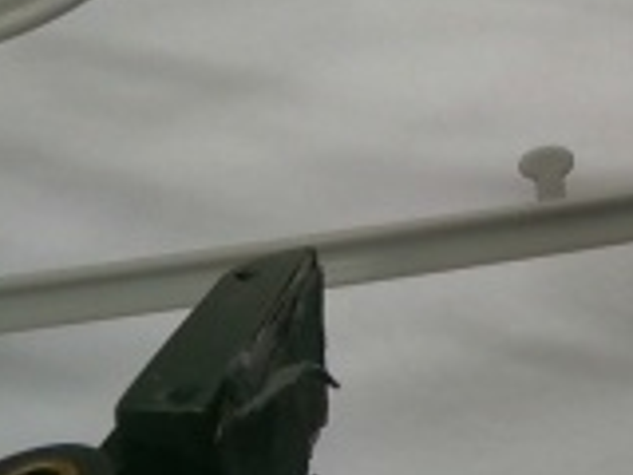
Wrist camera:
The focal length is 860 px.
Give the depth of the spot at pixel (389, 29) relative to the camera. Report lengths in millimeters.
about 277 millimeters
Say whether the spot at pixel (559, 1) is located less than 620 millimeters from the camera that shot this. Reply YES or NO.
YES
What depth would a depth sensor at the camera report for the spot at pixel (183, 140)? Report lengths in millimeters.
about 282 millimeters
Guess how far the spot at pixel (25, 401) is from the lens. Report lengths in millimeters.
about 246 millimeters
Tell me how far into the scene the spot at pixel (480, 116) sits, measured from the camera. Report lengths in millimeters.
about 243 millimeters
